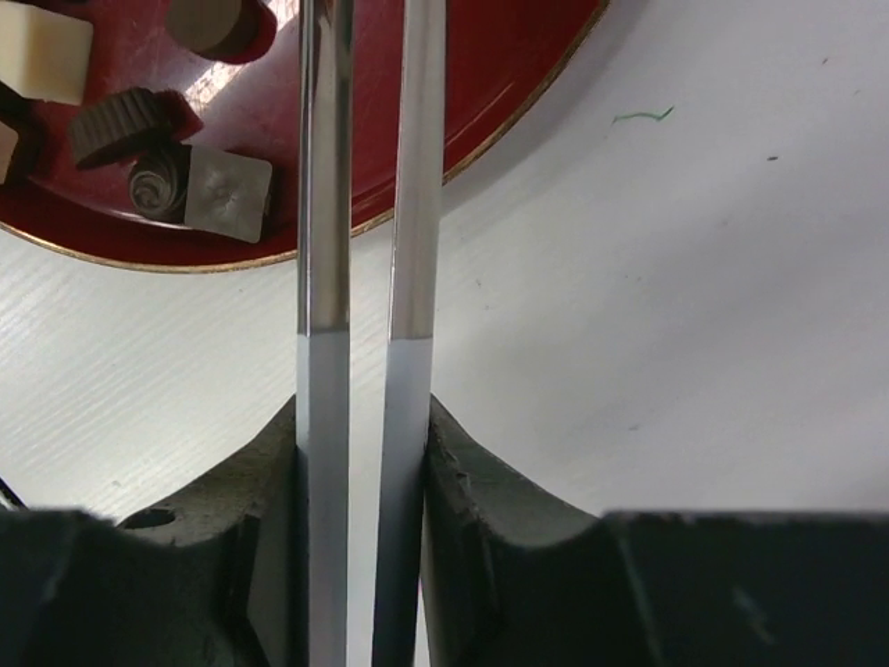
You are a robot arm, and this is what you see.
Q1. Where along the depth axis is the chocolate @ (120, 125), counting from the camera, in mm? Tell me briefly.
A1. Along the camera's viewing axis, the chocolate @ (120, 125) is 189 mm out.

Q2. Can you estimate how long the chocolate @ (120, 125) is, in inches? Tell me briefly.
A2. Lengthwise, the chocolate @ (120, 125) comes in at around 1.2 in.

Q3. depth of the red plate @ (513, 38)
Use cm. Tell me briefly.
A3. In this image, the depth of the red plate @ (513, 38) is roughly 18.0 cm.

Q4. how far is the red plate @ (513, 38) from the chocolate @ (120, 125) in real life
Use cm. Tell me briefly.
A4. The chocolate @ (120, 125) and the red plate @ (513, 38) are 12.5 cm apart.

